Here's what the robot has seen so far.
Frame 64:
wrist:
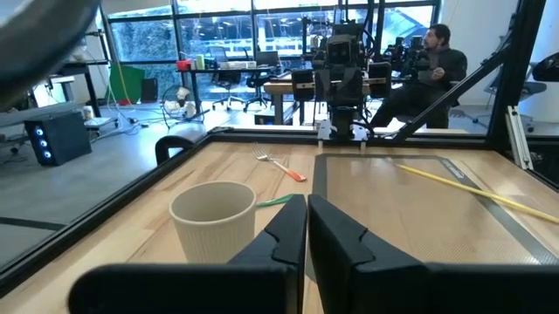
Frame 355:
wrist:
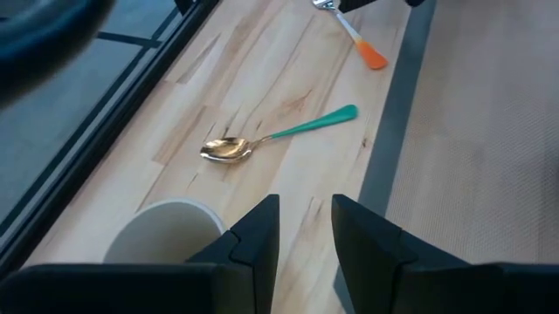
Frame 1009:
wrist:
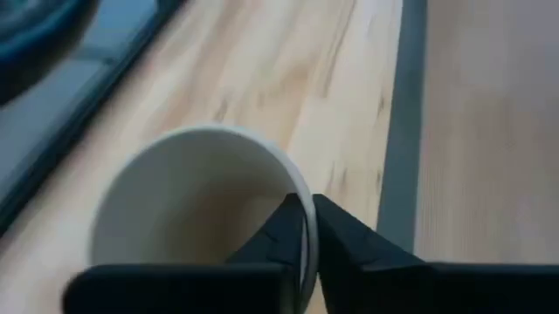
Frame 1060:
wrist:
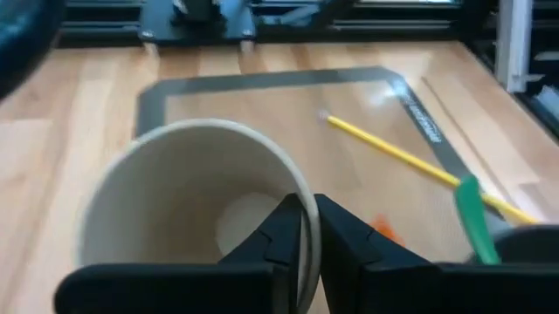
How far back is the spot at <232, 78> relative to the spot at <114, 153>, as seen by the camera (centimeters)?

Looks like 6.8 cm.

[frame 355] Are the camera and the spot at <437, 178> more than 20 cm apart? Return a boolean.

True

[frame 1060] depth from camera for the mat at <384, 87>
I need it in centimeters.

Estimated at 32.0 cm.

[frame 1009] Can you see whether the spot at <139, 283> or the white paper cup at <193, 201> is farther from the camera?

the white paper cup at <193, 201>

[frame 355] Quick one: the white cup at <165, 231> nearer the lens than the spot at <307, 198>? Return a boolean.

True

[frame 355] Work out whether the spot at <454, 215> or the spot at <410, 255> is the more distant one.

The spot at <454, 215> is the more distant one.

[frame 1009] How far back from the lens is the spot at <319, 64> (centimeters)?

Close to 30.2 cm.

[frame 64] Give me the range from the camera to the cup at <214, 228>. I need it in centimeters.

24.7 cm or so.

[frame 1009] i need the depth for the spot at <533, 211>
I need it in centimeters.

19.0 cm, roughly.

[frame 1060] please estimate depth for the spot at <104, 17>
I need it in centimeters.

About 32.9 cm from the camera.

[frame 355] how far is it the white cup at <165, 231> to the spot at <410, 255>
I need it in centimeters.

Just about 16.5 cm.

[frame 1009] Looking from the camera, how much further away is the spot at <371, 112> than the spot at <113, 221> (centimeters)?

Around 14.2 cm, I think.

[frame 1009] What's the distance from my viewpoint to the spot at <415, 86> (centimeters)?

About 26.3 cm from the camera.

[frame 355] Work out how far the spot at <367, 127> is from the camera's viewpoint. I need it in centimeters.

Its depth is about 29.0 cm.

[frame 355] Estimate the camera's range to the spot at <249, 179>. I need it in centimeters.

Somewhere near 29.4 cm.

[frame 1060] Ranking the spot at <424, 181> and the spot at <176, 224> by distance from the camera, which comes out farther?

The spot at <424, 181> sits farther back.

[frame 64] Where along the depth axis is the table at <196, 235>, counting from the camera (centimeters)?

24.9 cm or so.

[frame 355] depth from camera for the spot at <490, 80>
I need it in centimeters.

Around 28.3 cm.

